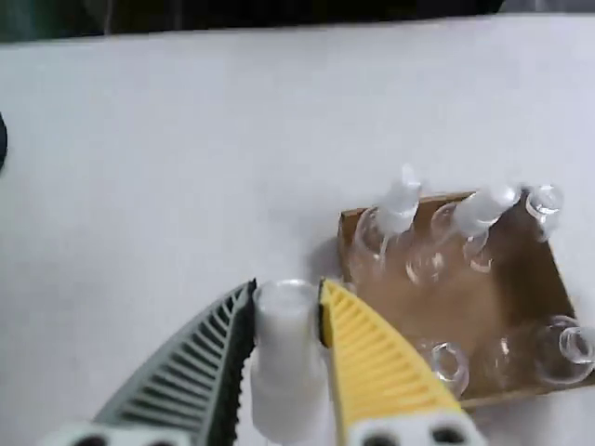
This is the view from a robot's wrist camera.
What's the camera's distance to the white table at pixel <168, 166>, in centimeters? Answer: approx. 42.7 cm
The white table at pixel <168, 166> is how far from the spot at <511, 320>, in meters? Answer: approx. 0.351 m
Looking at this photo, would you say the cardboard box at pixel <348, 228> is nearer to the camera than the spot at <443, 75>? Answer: yes
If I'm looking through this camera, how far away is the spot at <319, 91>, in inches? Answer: approx. 18.2 in
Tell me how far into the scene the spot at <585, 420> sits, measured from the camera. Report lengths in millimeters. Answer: approx. 332 mm
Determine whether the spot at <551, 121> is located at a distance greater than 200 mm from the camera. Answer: yes
